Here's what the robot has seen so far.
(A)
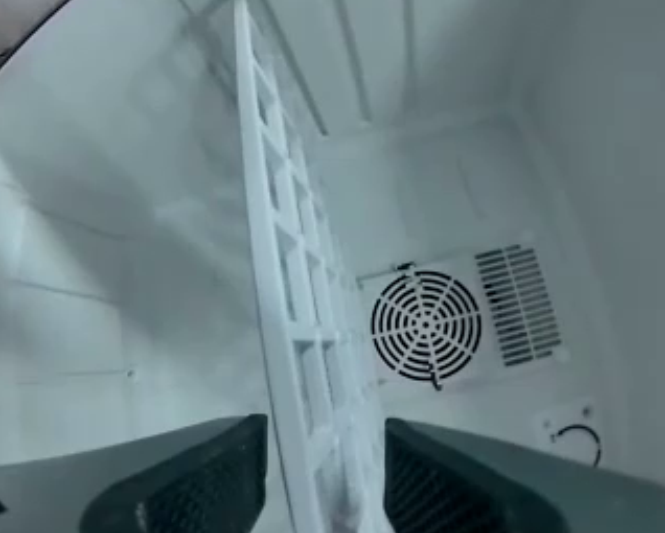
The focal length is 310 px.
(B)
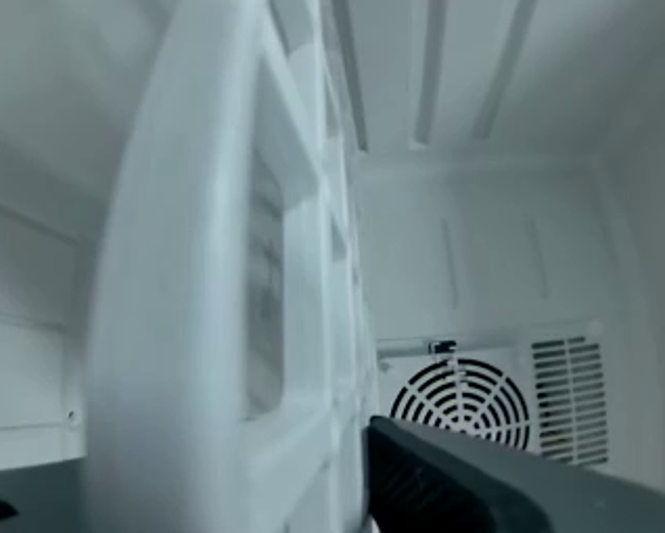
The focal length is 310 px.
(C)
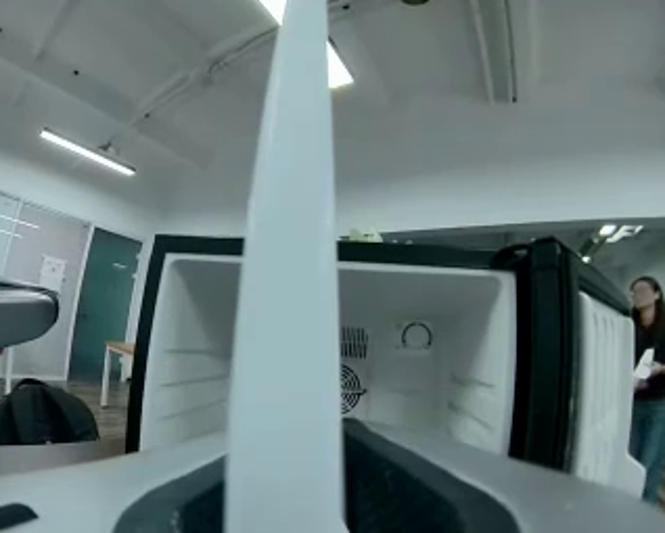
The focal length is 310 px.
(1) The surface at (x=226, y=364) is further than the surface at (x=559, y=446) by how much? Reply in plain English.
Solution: The additional distance from the camera to the surface at (x=226, y=364), beyond the surface at (x=559, y=446), is 26.7 cm.
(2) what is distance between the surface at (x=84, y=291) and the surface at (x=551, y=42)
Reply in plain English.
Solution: The distance of the surface at (x=84, y=291) from the surface at (x=551, y=42) is about 581.6 cm.
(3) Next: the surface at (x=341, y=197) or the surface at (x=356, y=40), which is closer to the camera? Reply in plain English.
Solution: Between the surface at (x=356, y=40) and the surface at (x=341, y=197), the nearer to the camera turns out to be the surface at (x=356, y=40).
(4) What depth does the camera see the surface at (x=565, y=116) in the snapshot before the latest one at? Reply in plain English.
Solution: Seen from the camera, the surface at (x=565, y=116) in the snapshot before the latest one lies at a depth of 15.7 cm.
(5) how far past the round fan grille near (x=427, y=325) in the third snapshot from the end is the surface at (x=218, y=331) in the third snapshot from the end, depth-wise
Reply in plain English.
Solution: Relative to the round fan grille near (x=427, y=325) in the third snapshot from the end, the surface at (x=218, y=331) in the third snapshot from the end is further back by 3.6 cm.
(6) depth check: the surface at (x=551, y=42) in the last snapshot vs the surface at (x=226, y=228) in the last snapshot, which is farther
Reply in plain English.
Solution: Of the pair the surface at (x=551, y=42) in the last snapshot and the surface at (x=226, y=228) in the last snapshot, the one farther out is the surface at (x=226, y=228) in the last snapshot.
